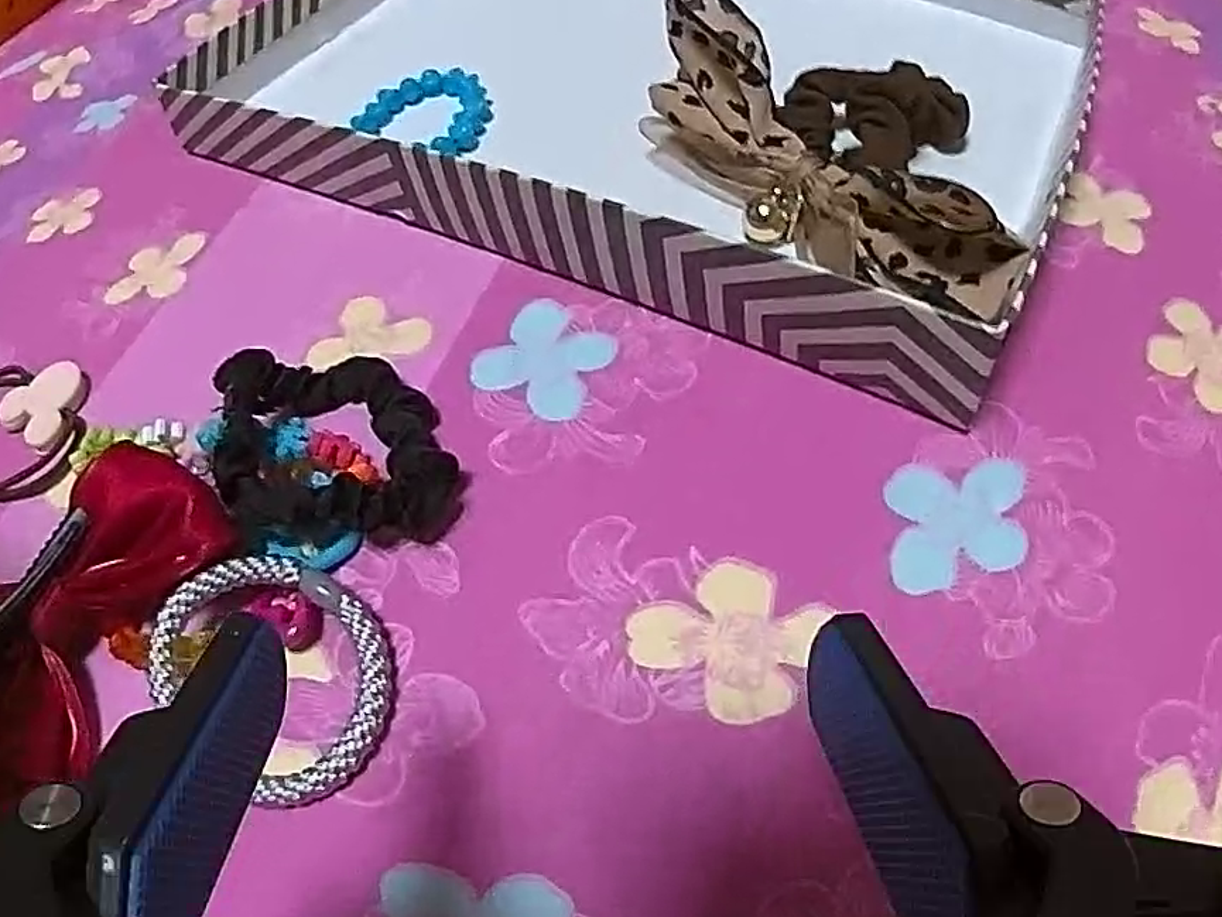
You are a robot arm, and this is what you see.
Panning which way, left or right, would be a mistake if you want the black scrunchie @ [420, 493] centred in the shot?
right
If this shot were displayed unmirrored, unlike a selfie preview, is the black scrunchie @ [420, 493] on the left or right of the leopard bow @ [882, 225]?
left
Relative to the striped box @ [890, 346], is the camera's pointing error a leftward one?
yes
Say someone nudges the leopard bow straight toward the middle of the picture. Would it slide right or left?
left
